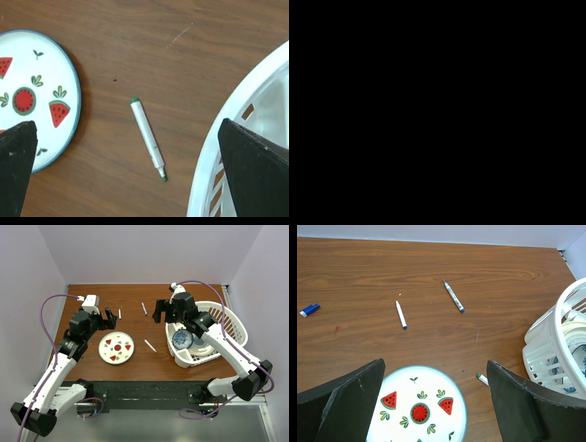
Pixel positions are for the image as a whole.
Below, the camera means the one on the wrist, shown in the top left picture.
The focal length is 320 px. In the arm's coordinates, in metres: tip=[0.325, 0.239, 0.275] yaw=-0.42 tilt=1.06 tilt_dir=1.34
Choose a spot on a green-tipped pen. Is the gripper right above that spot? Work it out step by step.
Green-tipped pen: at (147, 138)
Going straight down, the gripper lands at: (193, 134)
Gap right in the picture ~ -0.057 m
Gap up in the picture ~ -0.006 m
Picture right, in the arm's axes = (cos(yaw), sin(yaw)) = (cos(-0.42), sin(-0.42)) = (0.913, -0.408)
Picture up, in the arm's axes = (-sin(yaw), cos(yaw)) = (0.408, 0.913)
Move = gap right * picture right + gap up * picture up = -0.057 * (0.913, -0.408) + (-0.006) * (0.408, 0.913) = (-0.054, 0.018) m
Target = tip + move = (0.325, 0.239) + (-0.054, 0.018) = (0.271, 0.257) m
Distance to move = sqrt((-0.054)**2 + 0.018**2) = 0.057 m
Lined up (within 0.02 m)? 0.057 >= 0.02, so no
